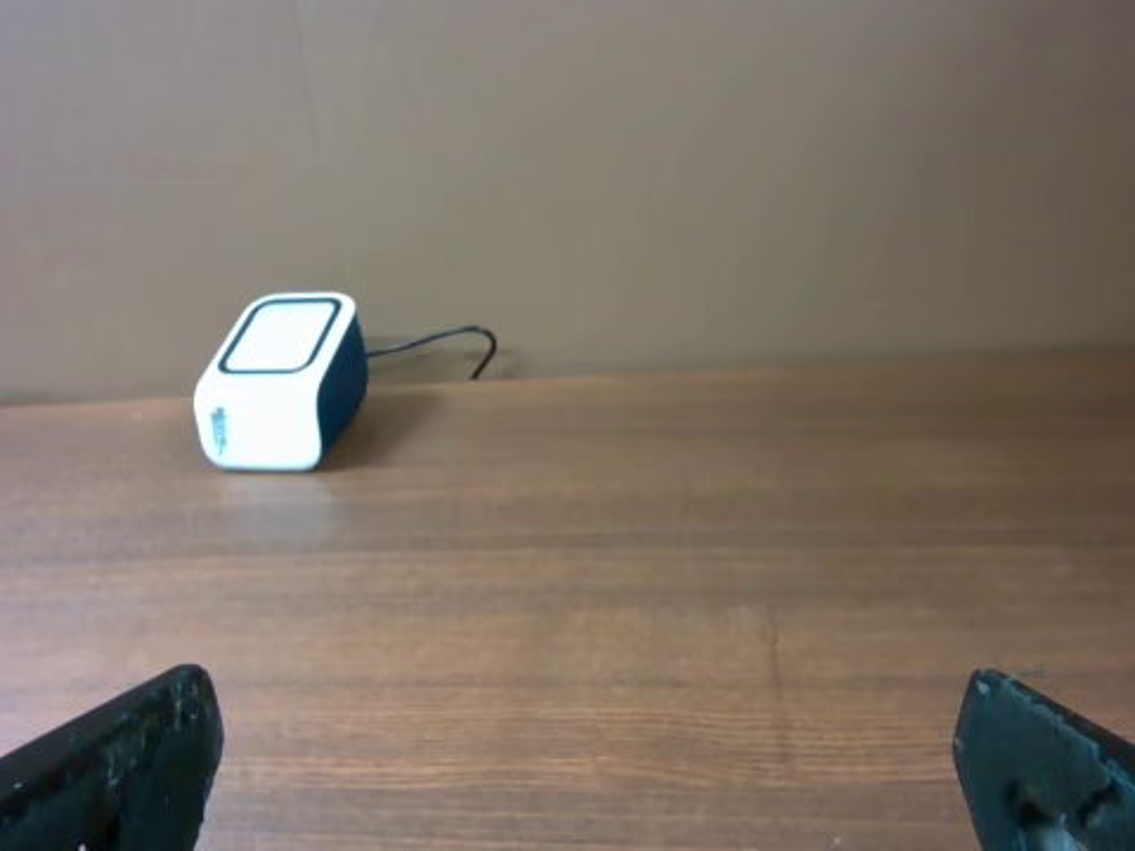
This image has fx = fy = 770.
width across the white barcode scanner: 11 centimeters
